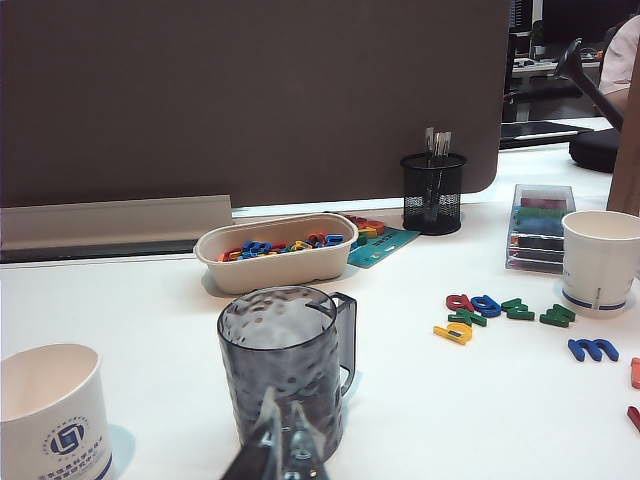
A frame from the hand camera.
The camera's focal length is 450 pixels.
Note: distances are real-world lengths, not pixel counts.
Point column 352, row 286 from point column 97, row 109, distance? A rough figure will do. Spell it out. Forty-seven centimetres.
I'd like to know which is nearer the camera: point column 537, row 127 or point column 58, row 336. Point column 58, row 336.
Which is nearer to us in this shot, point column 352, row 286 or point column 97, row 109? Point column 352, row 286.
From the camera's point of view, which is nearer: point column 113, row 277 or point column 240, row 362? Point column 240, row 362.
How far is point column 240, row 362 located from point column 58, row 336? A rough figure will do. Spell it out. Twenty-nine centimetres.
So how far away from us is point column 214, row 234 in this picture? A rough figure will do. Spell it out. Fifty-six centimetres.
